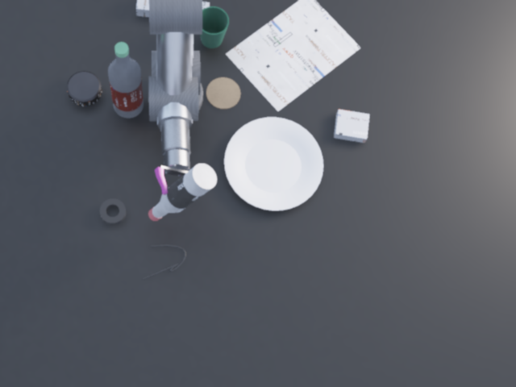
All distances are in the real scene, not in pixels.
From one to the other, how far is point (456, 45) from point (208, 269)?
918 millimetres

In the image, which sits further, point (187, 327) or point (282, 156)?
point (282, 156)

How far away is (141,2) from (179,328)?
2.805 feet

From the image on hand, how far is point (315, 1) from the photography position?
2.32m

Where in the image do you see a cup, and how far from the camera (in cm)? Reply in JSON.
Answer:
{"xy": [214, 27], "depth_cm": 224.9}

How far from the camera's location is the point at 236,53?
7.375 feet

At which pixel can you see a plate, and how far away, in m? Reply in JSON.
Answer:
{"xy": [273, 164], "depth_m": 2.155}

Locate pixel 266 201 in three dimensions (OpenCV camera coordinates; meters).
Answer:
(0.021, 0.019, 2.112)

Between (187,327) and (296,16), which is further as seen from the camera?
(296,16)

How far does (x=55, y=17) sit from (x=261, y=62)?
1.811ft

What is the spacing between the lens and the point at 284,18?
2295mm

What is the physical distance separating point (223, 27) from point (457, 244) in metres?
0.81

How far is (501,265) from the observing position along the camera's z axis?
2.13 m

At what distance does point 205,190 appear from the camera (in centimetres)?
183.1

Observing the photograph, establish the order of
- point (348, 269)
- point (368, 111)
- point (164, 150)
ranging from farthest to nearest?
point (368, 111) > point (348, 269) > point (164, 150)

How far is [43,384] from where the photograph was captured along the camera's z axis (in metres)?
1.94

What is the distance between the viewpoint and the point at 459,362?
204.4cm

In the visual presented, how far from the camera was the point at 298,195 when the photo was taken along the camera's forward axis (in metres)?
2.12

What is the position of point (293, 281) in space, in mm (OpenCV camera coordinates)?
(85, 214, 2068)
